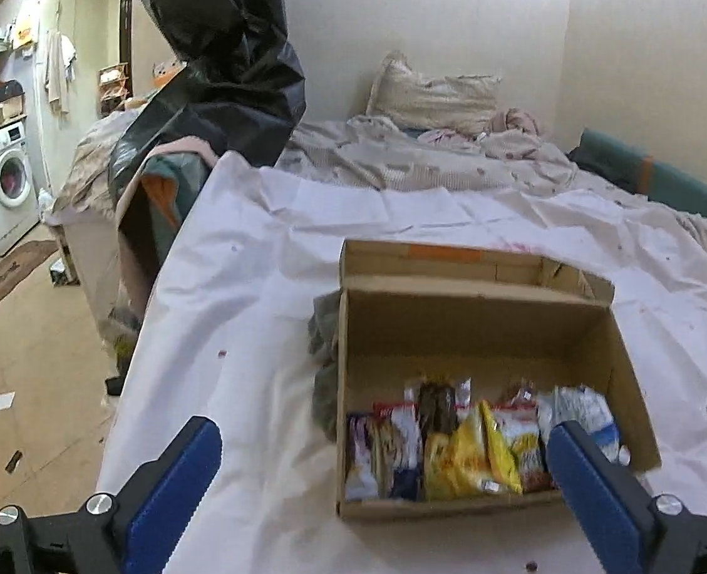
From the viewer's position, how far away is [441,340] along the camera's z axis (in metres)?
0.388

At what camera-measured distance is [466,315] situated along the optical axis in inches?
14.06

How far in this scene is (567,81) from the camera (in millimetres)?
1542

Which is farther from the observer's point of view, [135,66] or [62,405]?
[135,66]

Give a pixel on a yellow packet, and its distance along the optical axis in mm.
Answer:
(466,461), 258 mm

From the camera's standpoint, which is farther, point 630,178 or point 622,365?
point 630,178

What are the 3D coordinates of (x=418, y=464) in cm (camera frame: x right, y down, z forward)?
(5.3, 14.8, 29.4)

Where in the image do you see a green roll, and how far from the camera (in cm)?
(676,179), 95.3 cm

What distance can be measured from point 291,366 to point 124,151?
62.4cm

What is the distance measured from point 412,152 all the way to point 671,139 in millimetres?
1059

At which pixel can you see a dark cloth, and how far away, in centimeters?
(326,374), 41.4 centimeters

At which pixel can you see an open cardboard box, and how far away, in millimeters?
(463, 333), 379 millimeters

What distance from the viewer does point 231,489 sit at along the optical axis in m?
0.306

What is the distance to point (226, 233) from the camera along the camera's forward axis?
55.4 centimetres

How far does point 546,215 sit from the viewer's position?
843mm

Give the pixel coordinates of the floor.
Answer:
(37, 361)

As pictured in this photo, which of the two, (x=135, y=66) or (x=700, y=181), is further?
(x=135, y=66)

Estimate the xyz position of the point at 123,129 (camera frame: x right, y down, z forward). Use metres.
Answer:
(-0.543, -0.372, 0.733)

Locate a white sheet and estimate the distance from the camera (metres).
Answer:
[256,348], 0.458 metres

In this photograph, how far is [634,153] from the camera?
1142mm

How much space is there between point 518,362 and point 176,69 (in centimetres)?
149.4

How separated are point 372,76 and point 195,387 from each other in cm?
153.9

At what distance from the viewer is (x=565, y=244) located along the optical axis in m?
0.715
